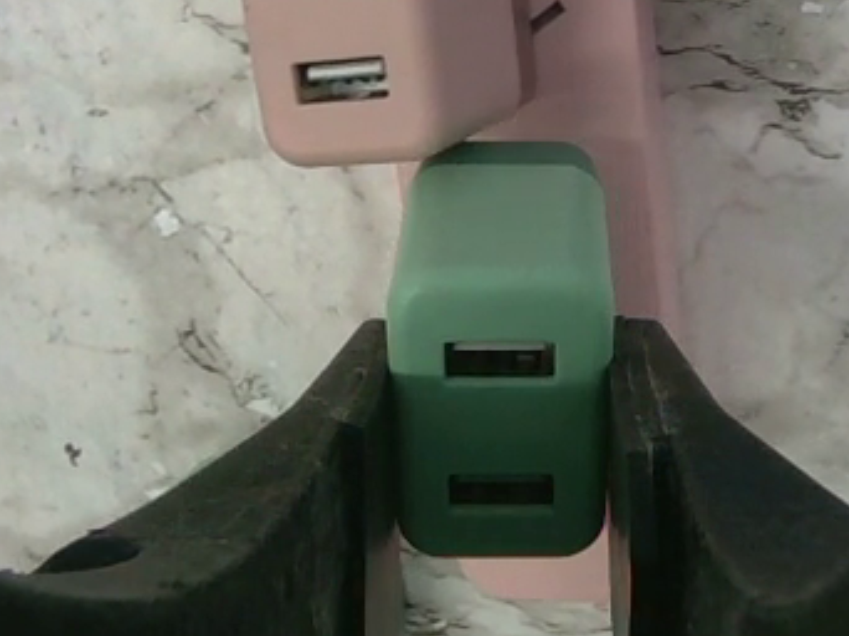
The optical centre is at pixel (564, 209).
Question: Tell me the coordinates of the teal square plug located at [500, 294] in the camera's frame of reference, where the axes are x right, y up, z backward, in cm.
Answer: (-0.7, -0.9, -11.9)

